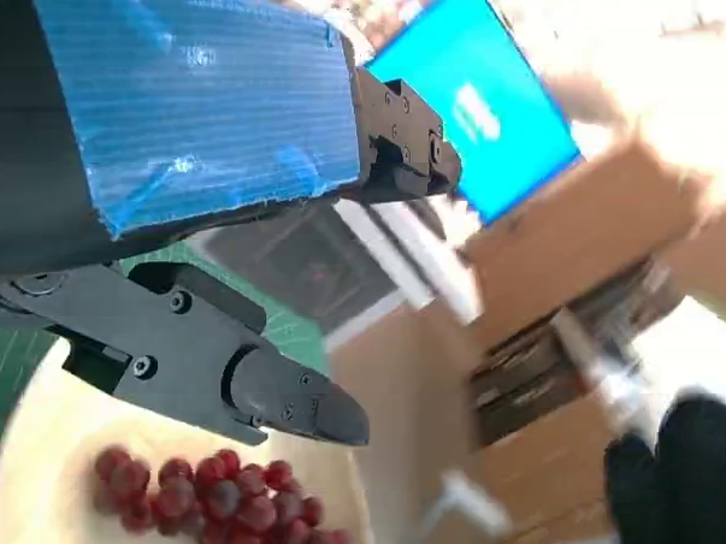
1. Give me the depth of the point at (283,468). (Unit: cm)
roughly 30.0 centimetres
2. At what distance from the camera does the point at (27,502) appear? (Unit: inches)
roughly 8.1 inches
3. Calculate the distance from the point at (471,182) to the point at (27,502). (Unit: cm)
roughly 130.3 centimetres
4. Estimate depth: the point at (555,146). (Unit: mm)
roughly 1296 millimetres
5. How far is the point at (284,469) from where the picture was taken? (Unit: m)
roughly 0.300 metres
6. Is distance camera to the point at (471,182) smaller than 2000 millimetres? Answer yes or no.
yes
